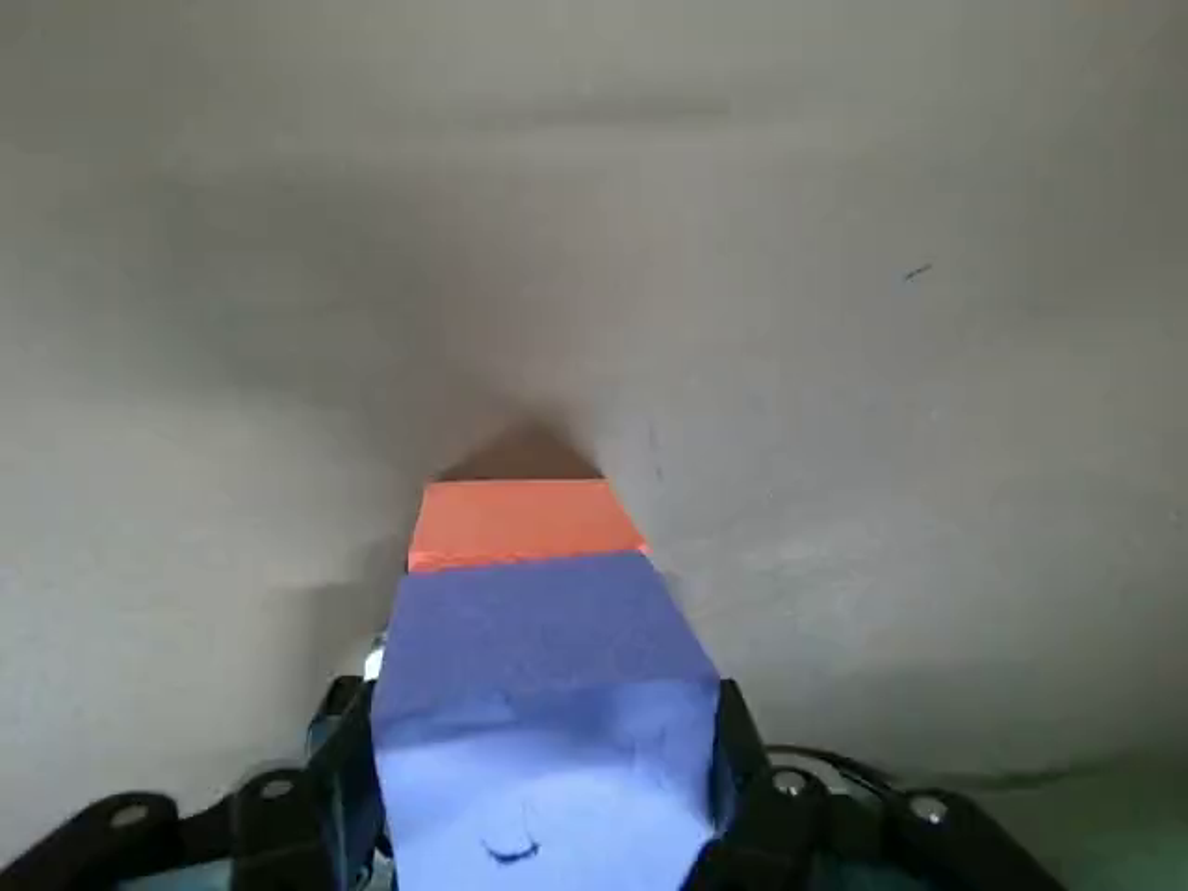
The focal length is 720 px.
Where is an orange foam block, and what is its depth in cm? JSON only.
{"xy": [476, 520], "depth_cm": 19.5}
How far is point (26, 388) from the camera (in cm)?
21.3
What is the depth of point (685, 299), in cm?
23.2
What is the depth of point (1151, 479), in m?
0.267
